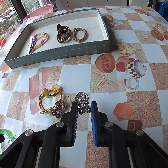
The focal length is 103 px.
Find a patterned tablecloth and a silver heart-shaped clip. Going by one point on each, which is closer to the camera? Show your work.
Patterned tablecloth: at (144, 107), depth: about 14.6 cm
Silver heart-shaped clip: at (82, 104), depth: about 12.5 cm
Comparison: 12.5 < 14.6
Closer to the camera: silver heart-shaped clip
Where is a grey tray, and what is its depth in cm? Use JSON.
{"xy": [59, 55], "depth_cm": 22.8}
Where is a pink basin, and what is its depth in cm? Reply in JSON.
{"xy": [39, 11], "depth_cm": 100.1}
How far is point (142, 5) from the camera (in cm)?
94.3
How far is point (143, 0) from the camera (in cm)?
87.3
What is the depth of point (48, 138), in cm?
6.1
